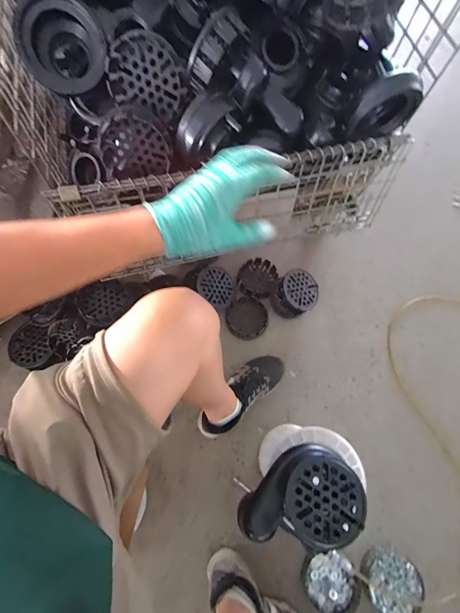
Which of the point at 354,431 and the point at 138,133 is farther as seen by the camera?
the point at 354,431

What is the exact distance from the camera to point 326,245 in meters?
0.994

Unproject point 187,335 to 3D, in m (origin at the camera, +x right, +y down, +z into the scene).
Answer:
(-0.058, 0.040, 0.382)

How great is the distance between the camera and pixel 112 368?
366 millimetres

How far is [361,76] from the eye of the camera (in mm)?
636

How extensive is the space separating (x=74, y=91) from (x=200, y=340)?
1.696ft

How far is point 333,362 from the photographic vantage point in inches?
33.61

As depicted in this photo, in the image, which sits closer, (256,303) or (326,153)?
(326,153)

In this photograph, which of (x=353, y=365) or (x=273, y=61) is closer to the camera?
(x=273, y=61)

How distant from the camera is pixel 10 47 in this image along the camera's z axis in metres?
0.462

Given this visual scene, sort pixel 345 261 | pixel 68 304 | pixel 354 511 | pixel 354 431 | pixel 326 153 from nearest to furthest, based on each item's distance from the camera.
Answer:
pixel 354 511, pixel 326 153, pixel 68 304, pixel 354 431, pixel 345 261

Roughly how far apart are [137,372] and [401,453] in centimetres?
75.2

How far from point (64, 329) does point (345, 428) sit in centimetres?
80.5

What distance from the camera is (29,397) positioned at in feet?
1.300

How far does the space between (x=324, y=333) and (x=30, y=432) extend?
76.8 centimetres

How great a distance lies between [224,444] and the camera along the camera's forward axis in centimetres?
75.3

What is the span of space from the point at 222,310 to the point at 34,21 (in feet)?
2.267

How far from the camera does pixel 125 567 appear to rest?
405 mm

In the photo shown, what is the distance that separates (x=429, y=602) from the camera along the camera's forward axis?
2.089ft

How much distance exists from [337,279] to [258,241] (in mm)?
718

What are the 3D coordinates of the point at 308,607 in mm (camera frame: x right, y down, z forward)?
(183, 704, 650)

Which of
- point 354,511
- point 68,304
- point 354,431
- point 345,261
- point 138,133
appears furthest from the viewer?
point 345,261

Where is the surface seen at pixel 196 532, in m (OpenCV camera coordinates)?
(-0.085, 0.566, 0.695)
